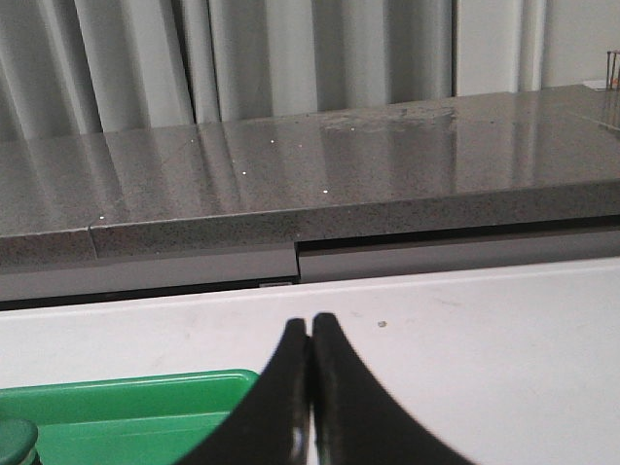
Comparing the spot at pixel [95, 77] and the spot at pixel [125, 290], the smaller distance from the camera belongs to the spot at pixel [125, 290].
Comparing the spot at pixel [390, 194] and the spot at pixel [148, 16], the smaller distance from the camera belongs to the spot at pixel [390, 194].
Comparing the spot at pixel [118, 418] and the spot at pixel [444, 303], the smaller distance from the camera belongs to the spot at pixel [118, 418].
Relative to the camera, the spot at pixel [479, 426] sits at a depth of 356 mm.
